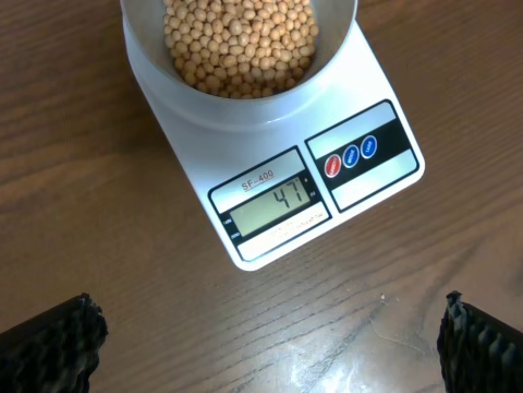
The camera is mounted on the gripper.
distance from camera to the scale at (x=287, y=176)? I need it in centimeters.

23.7

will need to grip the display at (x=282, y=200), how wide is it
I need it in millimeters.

18

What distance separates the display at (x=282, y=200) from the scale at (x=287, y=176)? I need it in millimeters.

16

